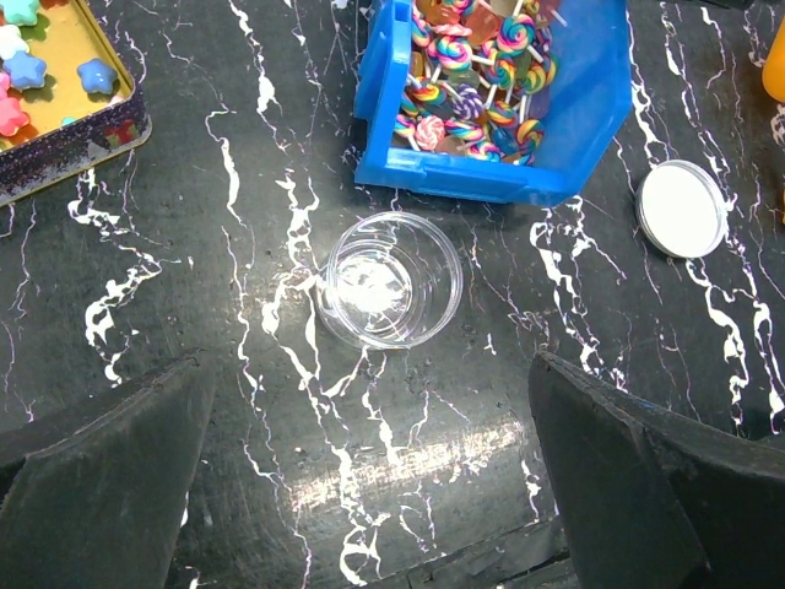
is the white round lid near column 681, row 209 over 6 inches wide No.
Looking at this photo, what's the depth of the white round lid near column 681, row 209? About 17.7 inches.
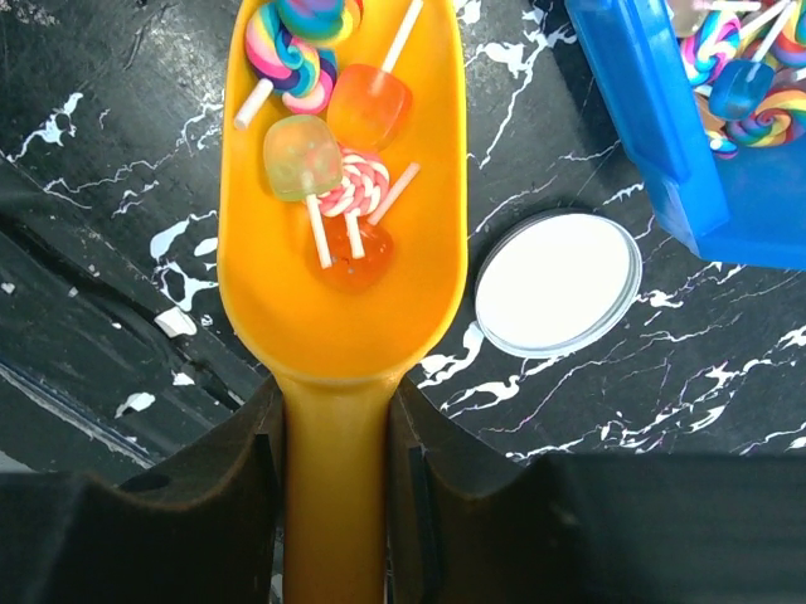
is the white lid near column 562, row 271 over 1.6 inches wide Yes.
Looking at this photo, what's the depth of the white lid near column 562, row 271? About 11.0 inches.
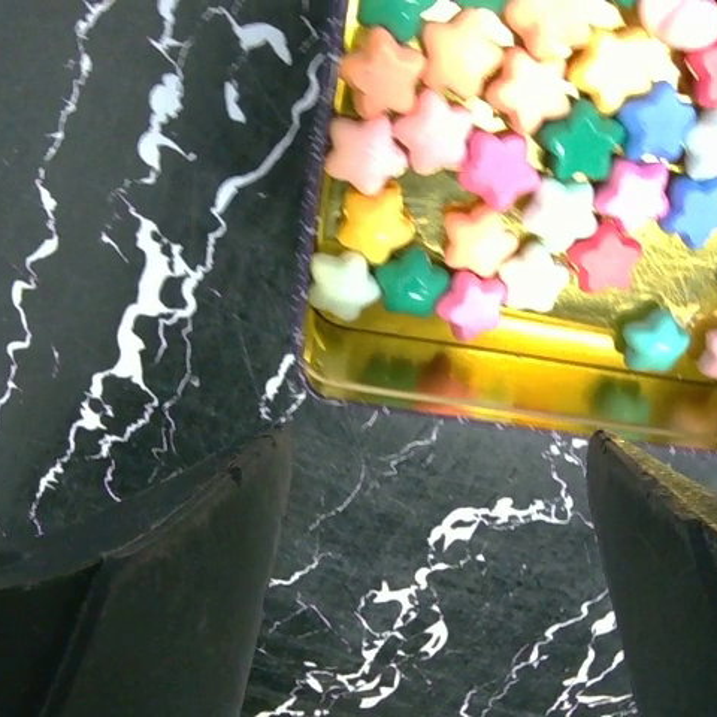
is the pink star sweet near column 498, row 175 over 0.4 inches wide Yes.
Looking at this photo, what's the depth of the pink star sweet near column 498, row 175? About 7.5 inches.
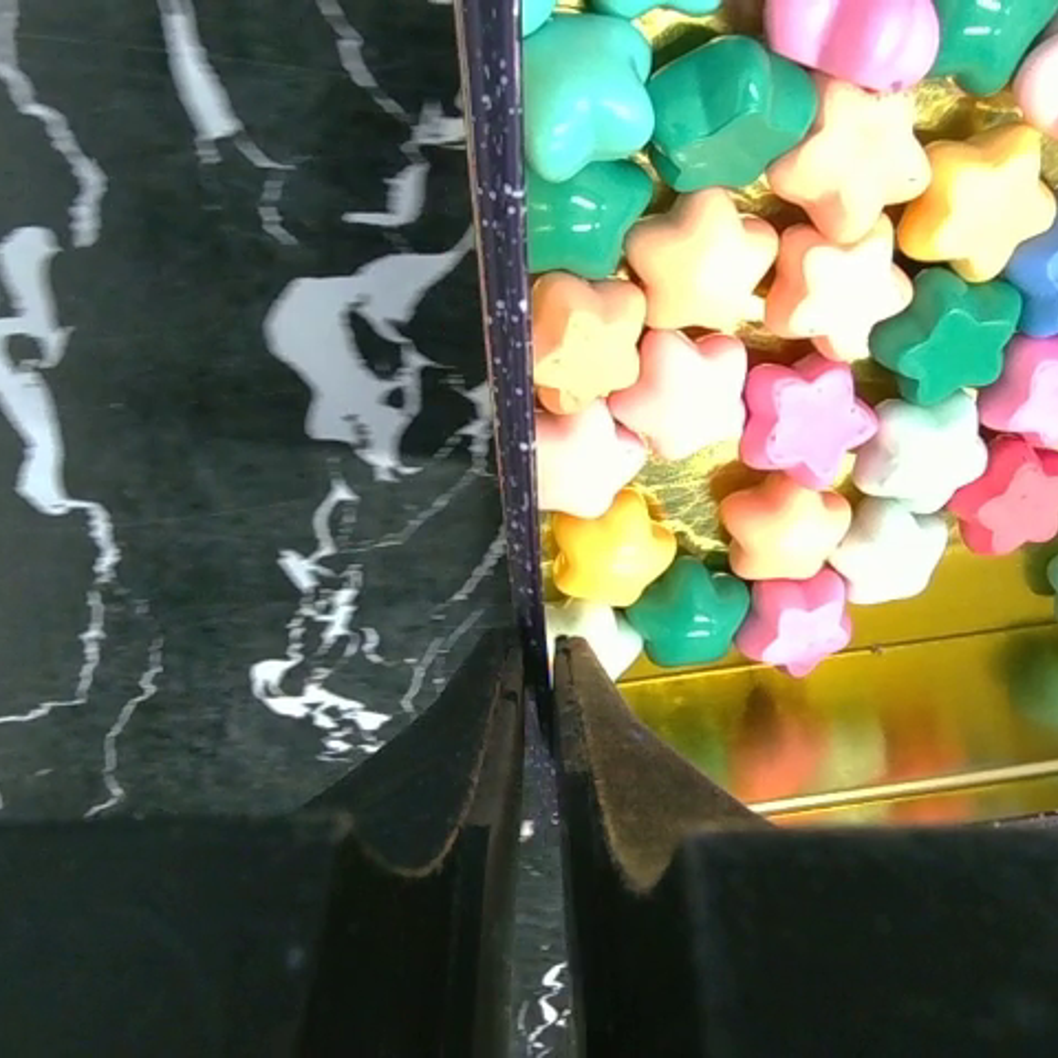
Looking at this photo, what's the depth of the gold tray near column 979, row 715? About 7.8 inches.
